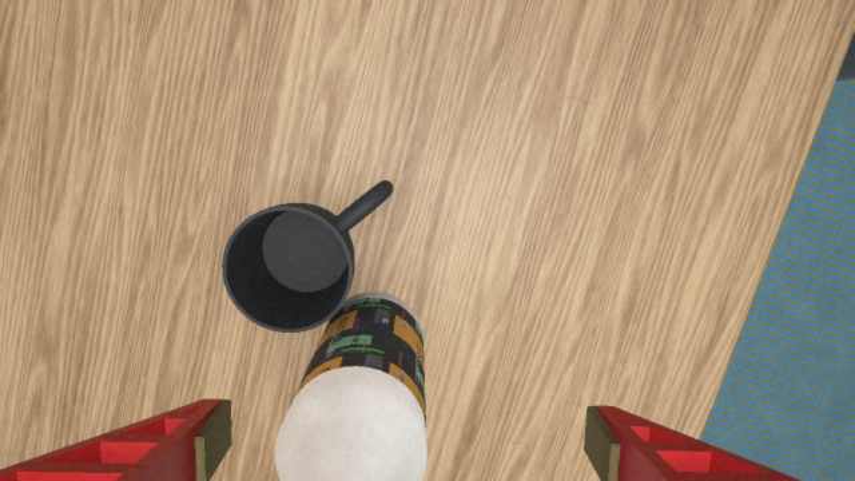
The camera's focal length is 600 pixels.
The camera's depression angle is 79°.
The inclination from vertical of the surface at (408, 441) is 26°.
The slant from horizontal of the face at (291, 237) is 0°.
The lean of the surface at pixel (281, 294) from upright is 9°.
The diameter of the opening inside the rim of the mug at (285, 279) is 0.069 meters.
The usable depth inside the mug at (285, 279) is 0.058 meters.
